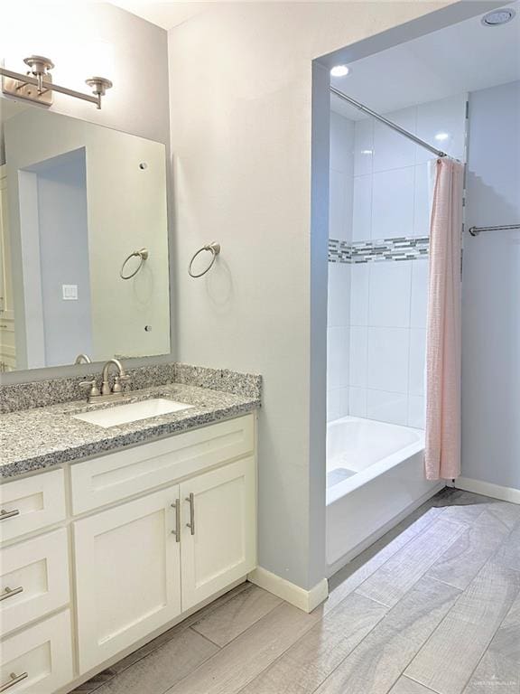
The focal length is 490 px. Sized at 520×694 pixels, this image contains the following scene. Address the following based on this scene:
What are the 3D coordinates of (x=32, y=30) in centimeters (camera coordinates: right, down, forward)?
(-87, -120, 186)

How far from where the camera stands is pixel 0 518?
1.32 metres

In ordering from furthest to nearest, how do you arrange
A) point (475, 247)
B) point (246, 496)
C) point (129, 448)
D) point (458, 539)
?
point (475, 247) > point (458, 539) > point (246, 496) > point (129, 448)

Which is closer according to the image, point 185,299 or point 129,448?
point 129,448

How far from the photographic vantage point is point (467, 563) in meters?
2.32

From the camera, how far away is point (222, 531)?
1.97 meters

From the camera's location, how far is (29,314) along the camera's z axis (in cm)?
194

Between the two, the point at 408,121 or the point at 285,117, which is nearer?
the point at 285,117

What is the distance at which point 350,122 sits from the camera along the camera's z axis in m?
3.45

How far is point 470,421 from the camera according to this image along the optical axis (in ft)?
10.4

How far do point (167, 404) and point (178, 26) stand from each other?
1725mm

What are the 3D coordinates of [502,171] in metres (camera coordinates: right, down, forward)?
(1.46, -1.05, 2.94)

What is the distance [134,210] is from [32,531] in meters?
1.45

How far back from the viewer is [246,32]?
1974mm

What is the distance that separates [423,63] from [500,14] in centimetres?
51

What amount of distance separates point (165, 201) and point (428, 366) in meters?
1.79

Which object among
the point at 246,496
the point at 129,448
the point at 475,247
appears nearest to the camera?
the point at 129,448

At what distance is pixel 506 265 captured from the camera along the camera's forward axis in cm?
295

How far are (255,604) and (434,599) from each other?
749mm

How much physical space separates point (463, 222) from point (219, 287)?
5.93 feet

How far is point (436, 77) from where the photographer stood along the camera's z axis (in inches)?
110

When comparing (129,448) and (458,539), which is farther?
(458,539)

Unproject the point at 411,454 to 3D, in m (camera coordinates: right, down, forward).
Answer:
(0.89, 0.63, 2.87)
